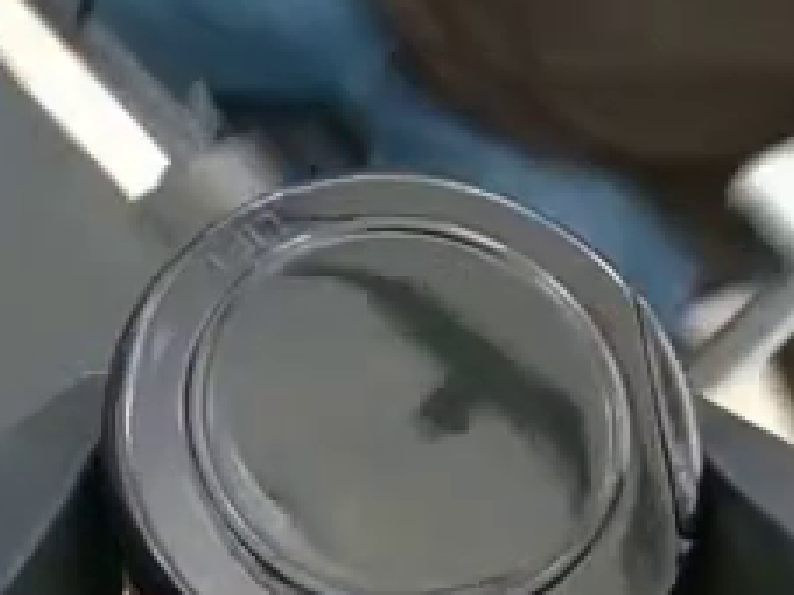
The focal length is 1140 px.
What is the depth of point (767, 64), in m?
0.642
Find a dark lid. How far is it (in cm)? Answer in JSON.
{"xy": [407, 456], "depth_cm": 8.2}
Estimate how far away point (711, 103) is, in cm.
66.8
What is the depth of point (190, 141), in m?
0.390
